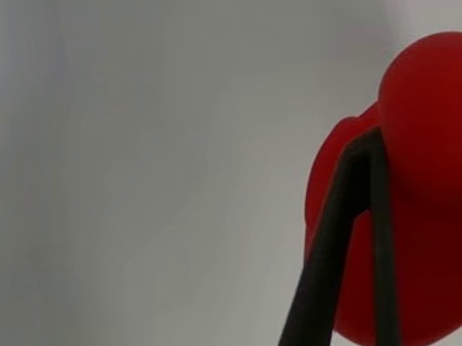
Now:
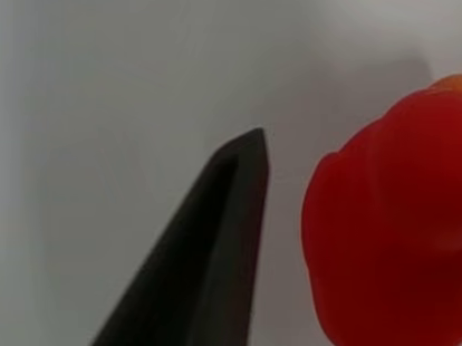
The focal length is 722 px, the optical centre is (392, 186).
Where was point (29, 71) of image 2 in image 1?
[144, 17]
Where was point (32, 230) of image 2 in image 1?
[156, 124]
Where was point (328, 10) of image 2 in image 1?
out of view
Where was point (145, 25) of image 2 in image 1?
out of view
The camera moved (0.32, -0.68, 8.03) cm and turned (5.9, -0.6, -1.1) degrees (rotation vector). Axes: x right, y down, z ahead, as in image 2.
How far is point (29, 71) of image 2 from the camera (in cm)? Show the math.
Match in image 1: (144, 17)
Lens distortion: small
Corrected for the turn = (144, 17) rotated by (-5.9, 0.6, 1.1) degrees = (159, 90)
Shift in x = 159 - 29 = 130 px
Pixels from centre = 159 - 392 = -233 px
Depth = (focal length * move right - pixels from centre * move ahead) / shift = (722 * 0.32 - (-233) * 8.03) / 130 = (231.04 - (-1870.99)) / 130 = 2102.03 / 130 = 16.2 cm
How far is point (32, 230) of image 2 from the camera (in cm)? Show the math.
Match in image 1: (156, 124)
Lens distortion: small
Corrected for the turn = (156, 124) rotated by (-5.9, 0.6, 1.1) degrees = (166, 194)
Shift in x = 166 - 32 = 134 px
Pixels from centre = 166 - 392 = -226 px
Depth = (focal length * move right - pixels from centre * move ahead) / shift = (722 * 0.32 - (-226) * 8.03) / 134 = (231.04 - (-1814.78)) / 134 = 2045.82 / 134 = 15.3 cm
